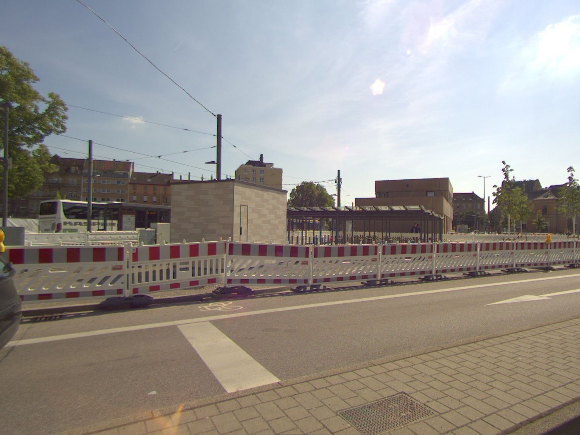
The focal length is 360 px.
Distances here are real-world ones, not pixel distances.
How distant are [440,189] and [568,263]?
30.5 m

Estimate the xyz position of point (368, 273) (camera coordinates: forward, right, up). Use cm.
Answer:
(963, 212, -146)

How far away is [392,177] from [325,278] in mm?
39816

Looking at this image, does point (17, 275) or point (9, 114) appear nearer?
point (17, 275)

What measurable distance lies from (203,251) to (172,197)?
217 inches

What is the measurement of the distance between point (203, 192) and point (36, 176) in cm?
3918

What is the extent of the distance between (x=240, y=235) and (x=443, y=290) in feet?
21.6

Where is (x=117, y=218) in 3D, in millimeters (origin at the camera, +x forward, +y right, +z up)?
(26967, -12807, -52)

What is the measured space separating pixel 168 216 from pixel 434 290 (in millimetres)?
8968

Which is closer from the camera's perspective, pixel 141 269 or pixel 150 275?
pixel 150 275

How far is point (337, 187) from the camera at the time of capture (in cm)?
3606

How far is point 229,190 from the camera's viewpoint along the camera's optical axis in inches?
453

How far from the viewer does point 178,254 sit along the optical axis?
24.4ft

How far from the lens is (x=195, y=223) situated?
12.1 meters

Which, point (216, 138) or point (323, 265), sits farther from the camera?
point (216, 138)

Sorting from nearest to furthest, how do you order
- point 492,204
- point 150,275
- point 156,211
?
point 150,275, point 492,204, point 156,211

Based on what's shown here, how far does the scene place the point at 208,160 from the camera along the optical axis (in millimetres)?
19046

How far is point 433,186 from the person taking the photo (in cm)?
4400

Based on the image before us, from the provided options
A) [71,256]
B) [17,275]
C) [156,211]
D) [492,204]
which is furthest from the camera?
[156,211]

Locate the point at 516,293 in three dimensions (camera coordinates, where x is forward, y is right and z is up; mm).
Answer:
(7656, 4949, -1589)

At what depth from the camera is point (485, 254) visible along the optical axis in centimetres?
2045

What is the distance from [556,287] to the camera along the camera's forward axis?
841 cm

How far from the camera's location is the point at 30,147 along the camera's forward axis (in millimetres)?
46878
